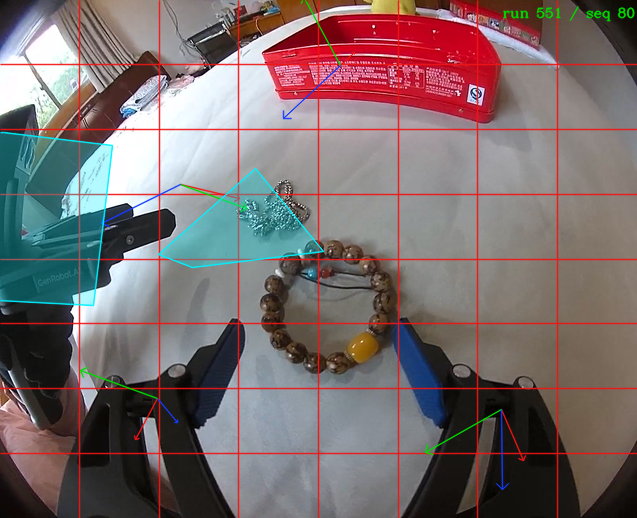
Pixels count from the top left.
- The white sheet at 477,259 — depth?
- The camera's distance to the white sheet at 477,259 comes out to 124 millimeters.
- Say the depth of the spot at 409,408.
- Looking through the camera, the spot at 409,408 is about 101 millimeters away.
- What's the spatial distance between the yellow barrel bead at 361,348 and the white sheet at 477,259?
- The yellow barrel bead at 361,348 and the white sheet at 477,259 sit about 86 millimeters from each other.
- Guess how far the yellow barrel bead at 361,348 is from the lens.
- The yellow barrel bead at 361,348 appears at a camera distance of 111 millimeters.
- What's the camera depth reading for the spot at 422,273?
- The photo places the spot at 422,273 at a depth of 129 millimeters.
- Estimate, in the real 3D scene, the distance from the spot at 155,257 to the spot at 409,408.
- The actual distance between the spot at 155,257 and the spot at 409,408 is close to 224 millimeters.
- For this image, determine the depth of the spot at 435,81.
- From the lens, the spot at 435,81 is about 156 millimeters away.
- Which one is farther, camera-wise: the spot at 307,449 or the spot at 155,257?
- Looking at the spot at 307,449 and the spot at 155,257, the one further back is the spot at 155,257.
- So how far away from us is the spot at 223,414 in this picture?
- The camera's distance to the spot at 223,414 comes out to 117 millimeters.
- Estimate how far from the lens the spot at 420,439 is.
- The spot at 420,439 is at a depth of 92 millimeters.
